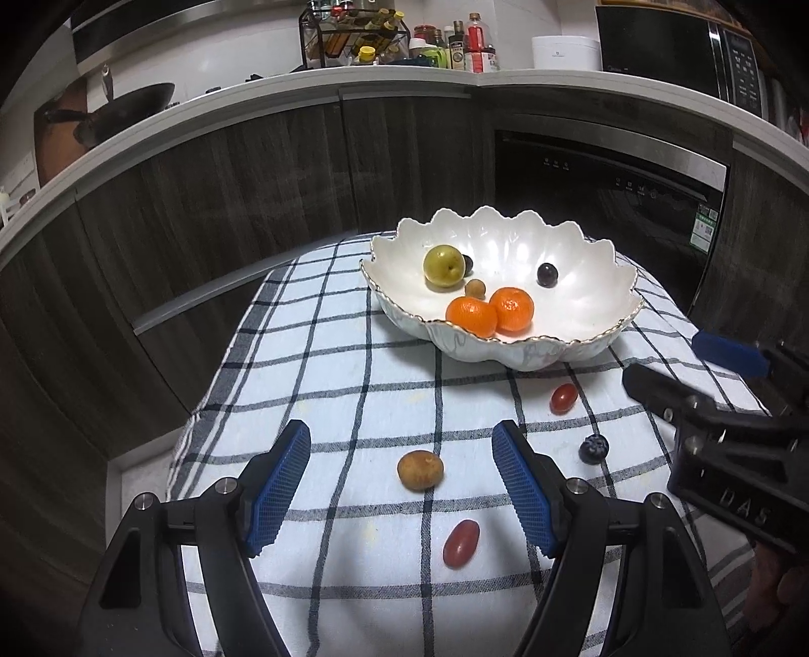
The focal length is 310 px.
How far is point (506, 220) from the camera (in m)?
0.390
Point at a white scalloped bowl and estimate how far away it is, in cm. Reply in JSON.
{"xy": [572, 303], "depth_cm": 31.2}
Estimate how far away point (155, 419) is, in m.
0.641
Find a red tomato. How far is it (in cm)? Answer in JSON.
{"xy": [461, 544], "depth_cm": 14.1}
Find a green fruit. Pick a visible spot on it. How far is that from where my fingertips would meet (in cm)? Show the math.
Where the fingertips would meet: pixel (400, 424), depth ≈ 13.1 cm
Green fruit: pixel (444, 267), depth ≈ 33.0 cm
Ahead = object depth - fingertip depth = 33.0 - 13.1 = 19.9 cm
Right of the fingertips ≈ 4.7 cm
Down from the fingertips ≈ -11.8 cm
Total distance = sqrt(ahead^2 + right^2 + down^2) = sqrt(19.9^2 + 4.7^2 + (-11.8)^2) = 23.6 cm
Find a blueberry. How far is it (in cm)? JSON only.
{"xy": [593, 449], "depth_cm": 17.4}
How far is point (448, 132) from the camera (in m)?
0.650
